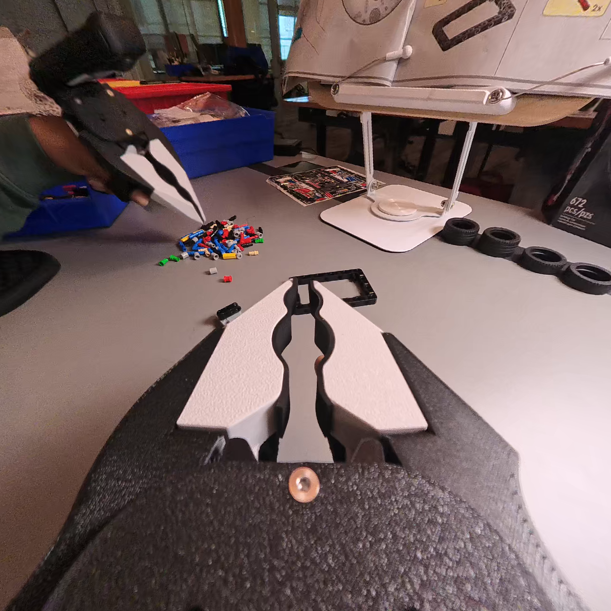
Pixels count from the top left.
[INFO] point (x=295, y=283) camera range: 0.13 m
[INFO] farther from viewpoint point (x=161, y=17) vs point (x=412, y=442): Point (x=161, y=17)
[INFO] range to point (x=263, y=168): 0.63 m
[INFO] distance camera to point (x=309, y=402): 0.20 m
